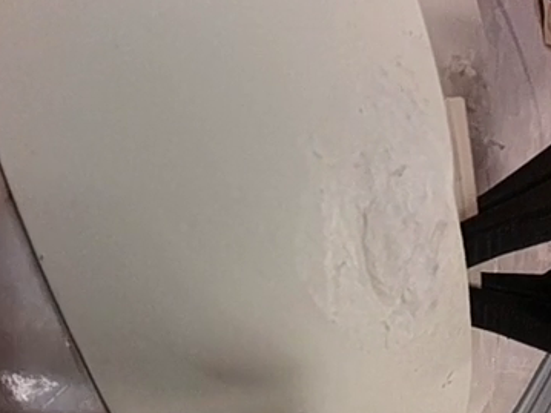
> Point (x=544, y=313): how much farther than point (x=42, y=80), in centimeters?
6.5 centimetres
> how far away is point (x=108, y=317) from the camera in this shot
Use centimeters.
9.1 centimetres
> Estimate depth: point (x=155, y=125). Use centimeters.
9.5 centimetres
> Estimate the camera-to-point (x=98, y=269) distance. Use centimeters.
8.9 centimetres
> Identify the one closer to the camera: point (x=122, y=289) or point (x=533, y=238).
point (x=122, y=289)
